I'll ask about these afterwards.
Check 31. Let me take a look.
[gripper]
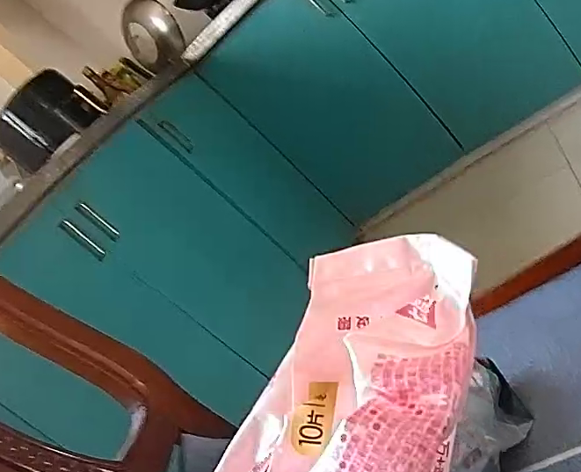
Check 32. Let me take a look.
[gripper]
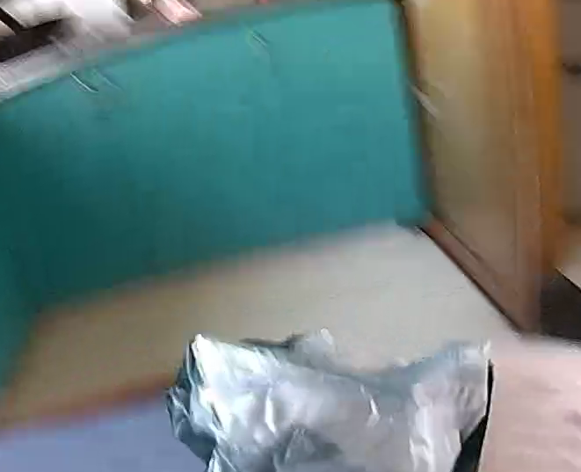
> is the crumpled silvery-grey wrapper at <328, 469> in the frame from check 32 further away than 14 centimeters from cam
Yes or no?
No.
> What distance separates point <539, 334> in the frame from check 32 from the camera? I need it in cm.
Around 106.3 centimeters.
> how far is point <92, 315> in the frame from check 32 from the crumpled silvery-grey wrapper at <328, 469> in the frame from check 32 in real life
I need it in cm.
Estimated: 165.5 centimeters.
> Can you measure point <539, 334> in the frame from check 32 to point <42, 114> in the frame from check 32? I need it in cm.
That's roughly 139.9 centimeters.
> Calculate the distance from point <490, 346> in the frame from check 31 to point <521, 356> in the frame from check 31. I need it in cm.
My estimate is 2.7 centimeters.
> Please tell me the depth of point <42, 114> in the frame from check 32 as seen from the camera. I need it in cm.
Depth: 140.2 centimeters.
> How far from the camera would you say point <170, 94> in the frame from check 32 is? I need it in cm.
It's roughly 143.8 centimeters from the lens.
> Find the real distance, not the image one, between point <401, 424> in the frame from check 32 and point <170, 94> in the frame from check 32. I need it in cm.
It comes to 145.1 centimeters.
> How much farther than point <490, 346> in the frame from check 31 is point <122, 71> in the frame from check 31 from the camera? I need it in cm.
Roughly 155.9 centimeters farther from the camera.
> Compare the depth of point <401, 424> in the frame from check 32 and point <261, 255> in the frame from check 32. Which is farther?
Point <261, 255> in the frame from check 32 lies farther out.
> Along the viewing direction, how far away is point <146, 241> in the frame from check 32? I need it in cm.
Roughly 157.1 centimeters from the viewpoint.
